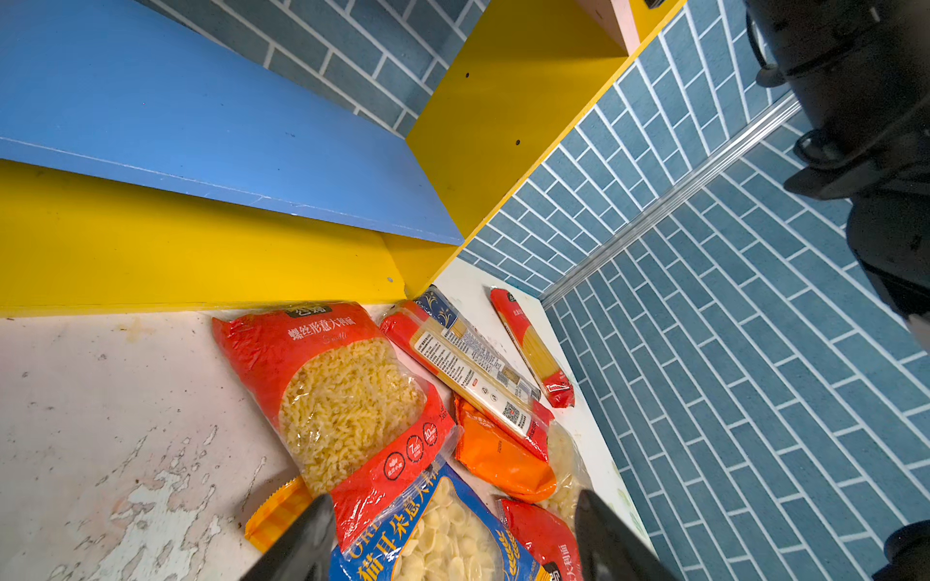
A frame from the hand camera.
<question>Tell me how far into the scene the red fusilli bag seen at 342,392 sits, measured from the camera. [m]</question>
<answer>0.304 m</answer>
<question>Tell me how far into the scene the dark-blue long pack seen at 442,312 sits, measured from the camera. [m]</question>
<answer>0.536 m</answer>
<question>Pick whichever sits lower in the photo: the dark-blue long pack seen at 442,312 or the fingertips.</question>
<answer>The fingertips</answer>
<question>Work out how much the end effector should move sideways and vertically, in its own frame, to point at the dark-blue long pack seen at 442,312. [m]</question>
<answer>0.011 m left and 0.146 m down</answer>
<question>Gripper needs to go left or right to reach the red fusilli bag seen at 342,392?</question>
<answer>Left</answer>
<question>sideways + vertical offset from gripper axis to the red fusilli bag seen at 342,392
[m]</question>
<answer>0.099 m left and 0.106 m down</answer>
